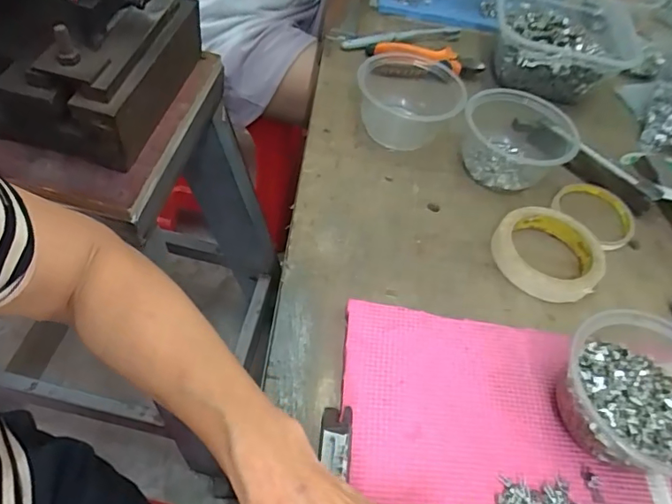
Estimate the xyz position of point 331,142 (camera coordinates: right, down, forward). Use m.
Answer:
(-0.006, -0.120, 0.543)

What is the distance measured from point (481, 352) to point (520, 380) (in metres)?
0.035

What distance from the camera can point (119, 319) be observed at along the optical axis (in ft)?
1.005

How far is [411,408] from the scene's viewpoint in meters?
0.367

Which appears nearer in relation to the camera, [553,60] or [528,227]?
[528,227]

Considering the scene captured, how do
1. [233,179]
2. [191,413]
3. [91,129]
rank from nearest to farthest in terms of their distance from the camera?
[191,413] → [91,129] → [233,179]

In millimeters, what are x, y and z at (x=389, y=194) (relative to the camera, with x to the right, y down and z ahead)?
(54, -59, 516)

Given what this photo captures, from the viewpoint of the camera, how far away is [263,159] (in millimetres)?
1659

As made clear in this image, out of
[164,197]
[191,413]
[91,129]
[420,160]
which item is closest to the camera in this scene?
[191,413]

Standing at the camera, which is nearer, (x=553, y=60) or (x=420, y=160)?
(x=420, y=160)

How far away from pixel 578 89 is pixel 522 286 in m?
0.326

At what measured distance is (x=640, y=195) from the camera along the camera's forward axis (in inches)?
21.52

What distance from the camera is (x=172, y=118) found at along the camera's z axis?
57.9cm

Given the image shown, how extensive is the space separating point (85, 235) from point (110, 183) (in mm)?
213

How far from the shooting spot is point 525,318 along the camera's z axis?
0.447 metres

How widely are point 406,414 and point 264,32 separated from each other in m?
0.734

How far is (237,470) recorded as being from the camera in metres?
0.258

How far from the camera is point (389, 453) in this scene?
0.347 meters

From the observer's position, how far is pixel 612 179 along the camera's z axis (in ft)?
1.826

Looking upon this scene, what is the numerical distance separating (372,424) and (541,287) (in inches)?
8.31

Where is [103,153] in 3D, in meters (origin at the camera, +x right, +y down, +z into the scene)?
(-0.243, -0.103, 0.501)

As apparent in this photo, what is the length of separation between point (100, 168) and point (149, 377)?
30.3 cm

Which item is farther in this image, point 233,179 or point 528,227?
point 233,179
